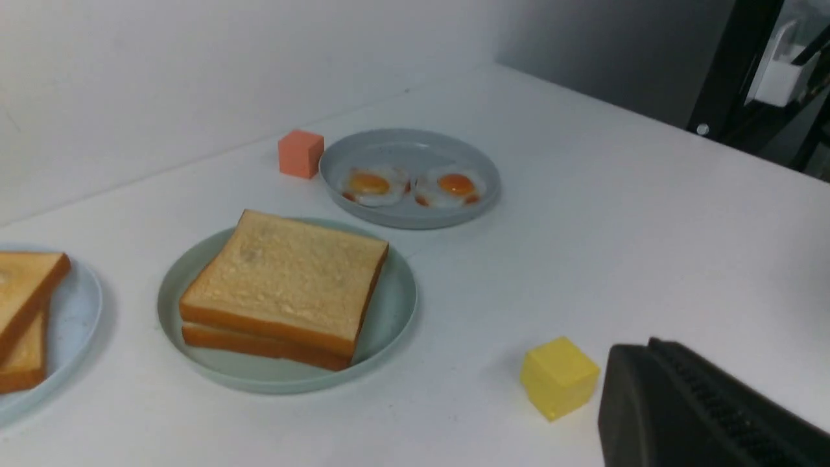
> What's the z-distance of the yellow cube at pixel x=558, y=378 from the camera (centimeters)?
Depth: 36.7 cm.
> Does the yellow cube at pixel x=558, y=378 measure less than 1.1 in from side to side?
no
